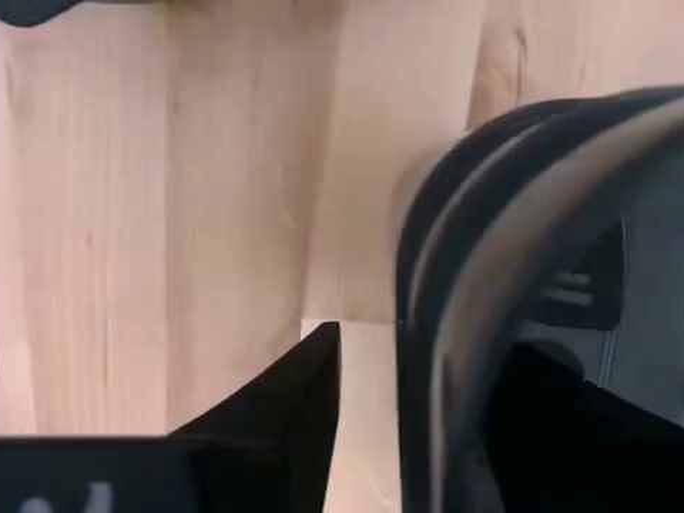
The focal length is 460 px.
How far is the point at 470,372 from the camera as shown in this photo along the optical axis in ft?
0.297

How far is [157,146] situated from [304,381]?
94mm

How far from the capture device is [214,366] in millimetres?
155

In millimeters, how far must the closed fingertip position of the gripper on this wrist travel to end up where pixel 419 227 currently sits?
42

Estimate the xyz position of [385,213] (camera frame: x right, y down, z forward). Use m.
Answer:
(0.014, -0.013, 0.142)

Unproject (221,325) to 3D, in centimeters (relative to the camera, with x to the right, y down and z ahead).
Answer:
(-3.9, 2.2, 15.1)

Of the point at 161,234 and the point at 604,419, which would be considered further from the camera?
the point at 161,234

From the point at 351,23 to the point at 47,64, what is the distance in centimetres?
8.5

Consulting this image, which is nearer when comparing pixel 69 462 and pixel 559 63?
pixel 69 462

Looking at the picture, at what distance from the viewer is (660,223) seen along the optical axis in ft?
0.394

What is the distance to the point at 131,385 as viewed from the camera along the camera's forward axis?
0.513ft

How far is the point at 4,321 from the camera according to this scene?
5.91 inches

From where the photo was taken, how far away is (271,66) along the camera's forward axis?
13.1 cm

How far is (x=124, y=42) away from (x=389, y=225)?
91mm

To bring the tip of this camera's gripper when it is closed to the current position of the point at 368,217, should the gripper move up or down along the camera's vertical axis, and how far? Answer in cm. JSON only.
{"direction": "up", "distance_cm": 3.1}

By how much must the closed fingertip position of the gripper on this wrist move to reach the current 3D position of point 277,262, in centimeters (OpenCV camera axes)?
(-3.7, -1.7, 3.8)

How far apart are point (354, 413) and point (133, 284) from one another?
0.085 meters

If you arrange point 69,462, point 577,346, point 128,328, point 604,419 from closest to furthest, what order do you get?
point 69,462 → point 604,419 → point 577,346 → point 128,328

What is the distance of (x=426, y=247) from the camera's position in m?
0.129

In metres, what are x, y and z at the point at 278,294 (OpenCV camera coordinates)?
(-0.020, 0.012, 0.149)

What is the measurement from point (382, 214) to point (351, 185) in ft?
0.043

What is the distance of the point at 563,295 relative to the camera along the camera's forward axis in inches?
4.91

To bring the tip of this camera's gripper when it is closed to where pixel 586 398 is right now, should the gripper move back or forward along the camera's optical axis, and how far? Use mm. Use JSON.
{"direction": "back", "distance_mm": 42}

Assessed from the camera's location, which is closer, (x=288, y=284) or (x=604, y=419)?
(x=604, y=419)

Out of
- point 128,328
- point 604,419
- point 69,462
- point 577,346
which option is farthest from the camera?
point 128,328

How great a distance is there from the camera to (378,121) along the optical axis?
13.5 centimetres
